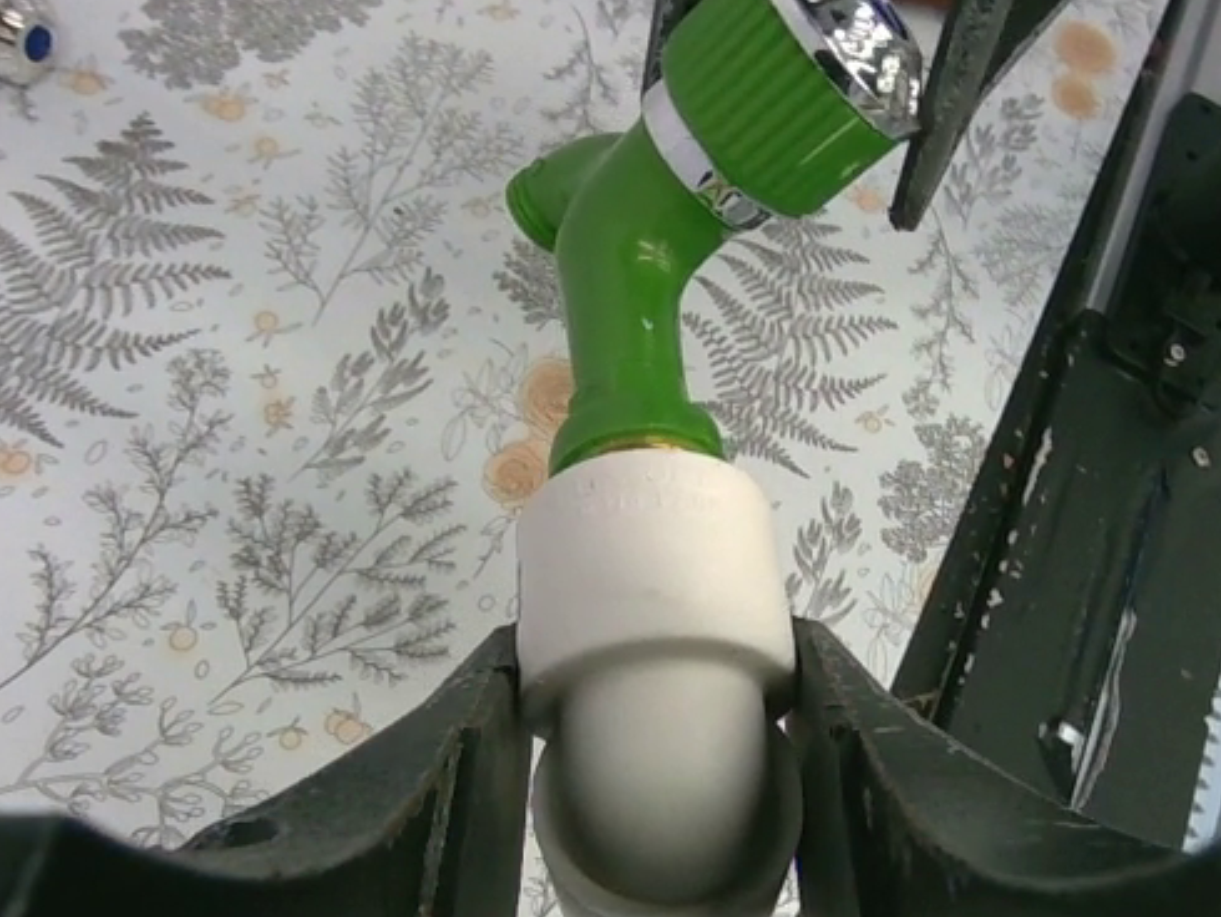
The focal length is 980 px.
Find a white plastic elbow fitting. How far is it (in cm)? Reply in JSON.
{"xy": [654, 611], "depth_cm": 11.7}
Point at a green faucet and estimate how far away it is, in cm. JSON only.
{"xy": [793, 71], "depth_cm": 14.1}
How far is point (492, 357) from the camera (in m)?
0.419
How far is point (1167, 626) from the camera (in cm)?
44.1
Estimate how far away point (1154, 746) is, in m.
0.420
